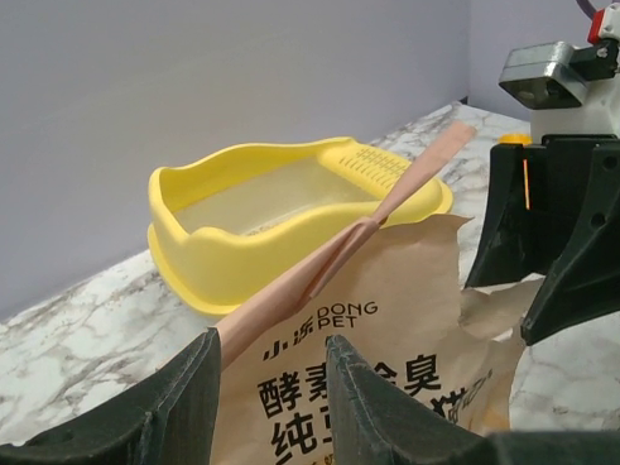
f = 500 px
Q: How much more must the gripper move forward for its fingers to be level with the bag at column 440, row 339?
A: 64 mm ahead.
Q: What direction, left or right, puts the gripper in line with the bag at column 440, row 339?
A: Pretty sure it's right.
